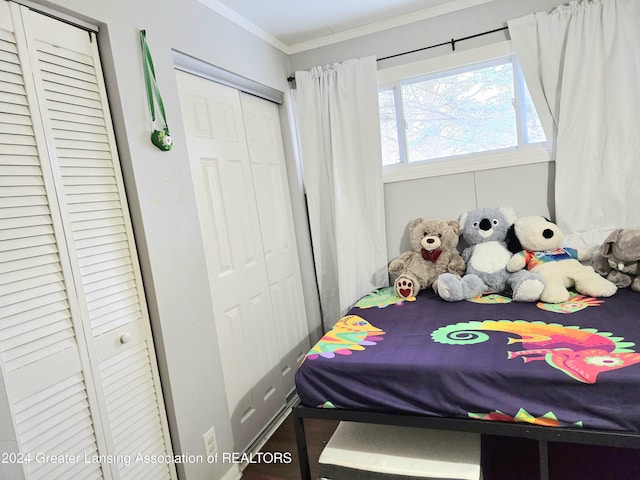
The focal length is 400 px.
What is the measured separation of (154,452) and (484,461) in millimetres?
1447

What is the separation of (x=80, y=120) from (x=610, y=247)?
2478mm

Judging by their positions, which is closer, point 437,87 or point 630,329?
point 630,329

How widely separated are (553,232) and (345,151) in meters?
1.33

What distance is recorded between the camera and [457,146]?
262cm

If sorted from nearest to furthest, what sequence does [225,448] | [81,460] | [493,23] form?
1. [81,460]
2. [225,448]
3. [493,23]

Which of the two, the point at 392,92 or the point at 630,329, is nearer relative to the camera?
the point at 630,329

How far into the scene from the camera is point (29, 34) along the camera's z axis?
125 centimetres

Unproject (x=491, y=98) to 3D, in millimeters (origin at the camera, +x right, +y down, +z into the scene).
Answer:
(1075, -887, 2520)

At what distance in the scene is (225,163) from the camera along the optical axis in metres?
2.13

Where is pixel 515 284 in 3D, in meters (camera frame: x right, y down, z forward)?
(1.03, 0.23, 2.11)

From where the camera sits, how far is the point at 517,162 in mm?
2434

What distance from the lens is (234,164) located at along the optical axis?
221 centimetres

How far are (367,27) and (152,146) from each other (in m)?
1.71

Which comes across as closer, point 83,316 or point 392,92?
point 83,316

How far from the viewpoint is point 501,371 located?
1.44 metres

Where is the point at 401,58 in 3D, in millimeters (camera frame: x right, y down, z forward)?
(527, -1173, 2598)

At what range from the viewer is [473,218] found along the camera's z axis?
245 centimetres

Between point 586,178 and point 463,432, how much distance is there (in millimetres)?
1582

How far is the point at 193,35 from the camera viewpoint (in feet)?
6.28

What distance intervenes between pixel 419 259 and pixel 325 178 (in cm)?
84

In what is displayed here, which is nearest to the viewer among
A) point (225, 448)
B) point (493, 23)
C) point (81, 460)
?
point (81, 460)

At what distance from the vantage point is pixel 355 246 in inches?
107
